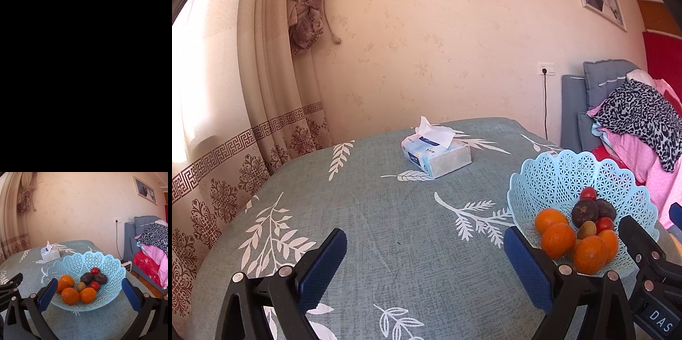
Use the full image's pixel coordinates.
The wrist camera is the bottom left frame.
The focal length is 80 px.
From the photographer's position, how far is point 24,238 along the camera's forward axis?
0.93 metres

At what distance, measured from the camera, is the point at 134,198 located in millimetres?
1116

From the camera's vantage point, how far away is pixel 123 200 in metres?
1.11

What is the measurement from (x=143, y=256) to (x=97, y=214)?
1.02m

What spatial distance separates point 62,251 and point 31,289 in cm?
30.0

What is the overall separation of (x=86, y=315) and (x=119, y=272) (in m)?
0.13

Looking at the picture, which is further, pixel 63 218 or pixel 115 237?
pixel 115 237

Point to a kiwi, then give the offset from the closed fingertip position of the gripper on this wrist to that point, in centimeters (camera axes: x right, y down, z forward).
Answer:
(81,286), offset (-1.6, 3.6, 5.4)

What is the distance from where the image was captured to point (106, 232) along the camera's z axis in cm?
129.0

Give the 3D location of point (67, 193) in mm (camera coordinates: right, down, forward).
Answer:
(-267, -956, 912)

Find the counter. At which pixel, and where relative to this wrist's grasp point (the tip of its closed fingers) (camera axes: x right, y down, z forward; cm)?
(92,324), offset (0.5, 9.7, -1.6)

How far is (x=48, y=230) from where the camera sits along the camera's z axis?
1.07 metres

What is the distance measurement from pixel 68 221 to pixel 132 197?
4.767ft

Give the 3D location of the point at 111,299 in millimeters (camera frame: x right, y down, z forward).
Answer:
(44, 73, 112)

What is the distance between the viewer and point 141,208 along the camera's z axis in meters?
1.24

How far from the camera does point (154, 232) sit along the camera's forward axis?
89.4 centimetres

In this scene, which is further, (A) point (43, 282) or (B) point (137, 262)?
(B) point (137, 262)

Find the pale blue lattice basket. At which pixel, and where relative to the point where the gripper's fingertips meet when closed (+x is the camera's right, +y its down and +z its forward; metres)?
[110,265], offset (0.072, -0.010, 0.104)

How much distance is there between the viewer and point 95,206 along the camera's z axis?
1.08 m
